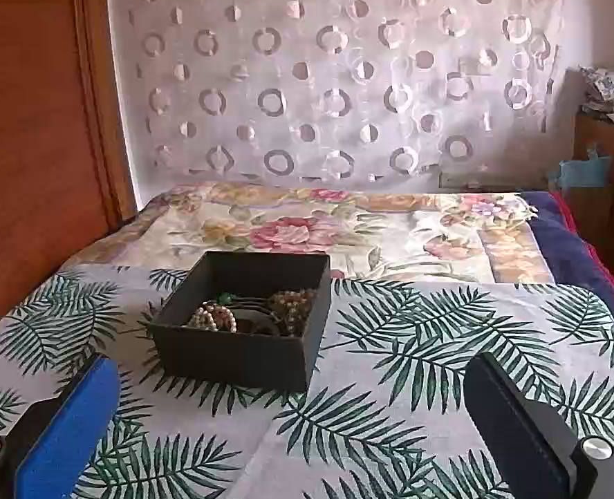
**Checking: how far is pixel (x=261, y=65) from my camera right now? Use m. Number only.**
2.010

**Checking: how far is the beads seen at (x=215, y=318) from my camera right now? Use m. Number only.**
0.370

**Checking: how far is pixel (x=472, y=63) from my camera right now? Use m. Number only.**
1.822

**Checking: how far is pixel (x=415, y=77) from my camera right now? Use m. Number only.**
1.917

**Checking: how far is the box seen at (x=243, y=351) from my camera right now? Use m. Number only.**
0.309

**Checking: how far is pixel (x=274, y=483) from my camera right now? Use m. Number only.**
0.247

